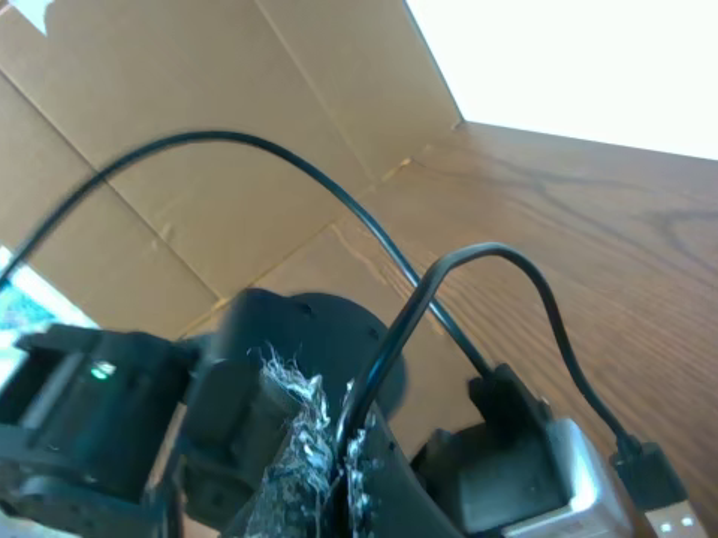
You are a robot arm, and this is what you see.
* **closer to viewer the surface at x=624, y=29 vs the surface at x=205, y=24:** The surface at x=624, y=29
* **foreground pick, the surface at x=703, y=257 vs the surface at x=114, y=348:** The surface at x=114, y=348
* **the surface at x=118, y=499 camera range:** 16.9 centimeters
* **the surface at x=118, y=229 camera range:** 82.3 centimeters
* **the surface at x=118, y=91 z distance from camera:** 74.7 centimeters
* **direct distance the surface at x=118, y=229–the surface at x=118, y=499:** 75.0 centimeters
